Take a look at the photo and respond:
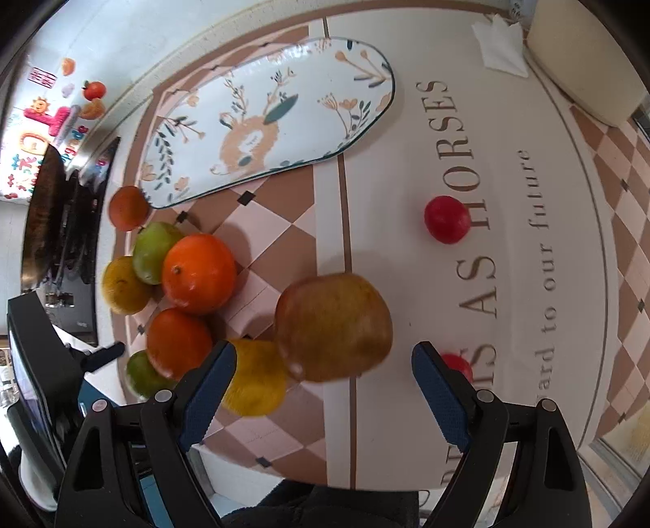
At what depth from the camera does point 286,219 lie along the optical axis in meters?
0.187

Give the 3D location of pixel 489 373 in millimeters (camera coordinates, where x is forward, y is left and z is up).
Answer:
(136, -115, -67)

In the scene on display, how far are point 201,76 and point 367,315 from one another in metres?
0.392

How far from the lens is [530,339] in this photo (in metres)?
0.128

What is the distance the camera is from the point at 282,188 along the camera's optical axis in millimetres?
190

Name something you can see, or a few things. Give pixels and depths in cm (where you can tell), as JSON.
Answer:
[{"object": "folded tissue", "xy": [502, 45]}, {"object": "oval floral plate", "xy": [268, 122], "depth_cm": 19.1}, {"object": "cream box", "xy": [585, 57]}, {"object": "brown kiwi-like fruit", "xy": [333, 327], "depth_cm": 11.7}, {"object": "dark pan", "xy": [45, 211]}]

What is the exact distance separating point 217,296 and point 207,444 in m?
0.175

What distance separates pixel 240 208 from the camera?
20.1 centimetres

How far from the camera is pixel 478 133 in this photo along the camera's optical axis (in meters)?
0.145

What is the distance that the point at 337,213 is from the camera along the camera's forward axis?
175mm

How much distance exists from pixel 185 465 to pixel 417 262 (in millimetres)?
160

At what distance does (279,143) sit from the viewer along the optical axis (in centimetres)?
18.5

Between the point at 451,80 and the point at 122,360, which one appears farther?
the point at 122,360

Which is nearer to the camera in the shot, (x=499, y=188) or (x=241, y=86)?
(x=499, y=188)

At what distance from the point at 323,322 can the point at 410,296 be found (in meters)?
0.070

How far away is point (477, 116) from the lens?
145mm

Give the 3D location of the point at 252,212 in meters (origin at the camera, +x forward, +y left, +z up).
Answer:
(0.197, 0.058, 0.052)

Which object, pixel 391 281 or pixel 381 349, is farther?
pixel 391 281
